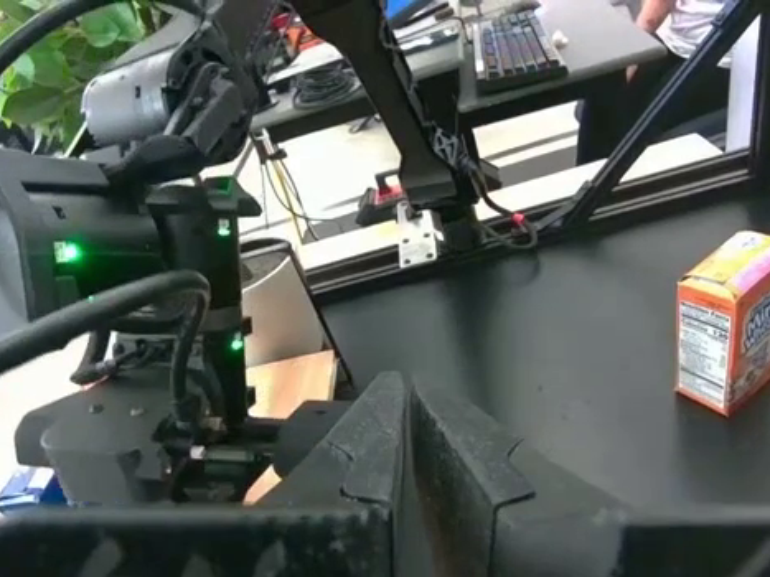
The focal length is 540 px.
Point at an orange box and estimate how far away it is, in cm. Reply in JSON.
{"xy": [736, 290], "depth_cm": 34.8}
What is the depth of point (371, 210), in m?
1.957
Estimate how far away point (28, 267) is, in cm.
18.1
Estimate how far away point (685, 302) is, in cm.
38.0
